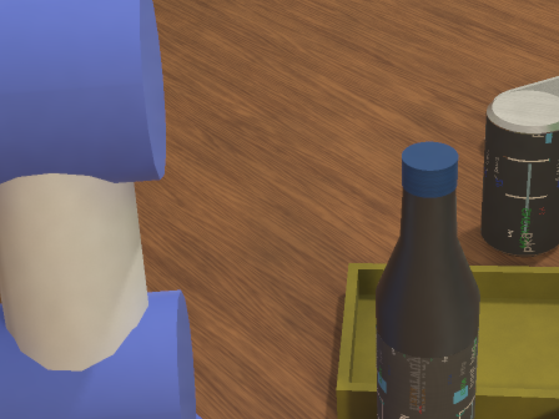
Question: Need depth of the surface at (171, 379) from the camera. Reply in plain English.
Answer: I'd say 0.585 m.

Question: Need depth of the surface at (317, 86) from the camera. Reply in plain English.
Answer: I'd say 1.152 m.

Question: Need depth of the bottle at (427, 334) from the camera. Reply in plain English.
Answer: I'd say 0.606 m.

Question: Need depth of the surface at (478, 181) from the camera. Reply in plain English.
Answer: I'd say 0.978 m.

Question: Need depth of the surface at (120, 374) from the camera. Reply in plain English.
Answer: I'd say 0.585 m.

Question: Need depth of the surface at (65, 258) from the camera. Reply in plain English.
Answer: I'd say 0.562 m.

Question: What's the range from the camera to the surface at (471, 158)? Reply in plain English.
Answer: Its depth is about 1.011 m.

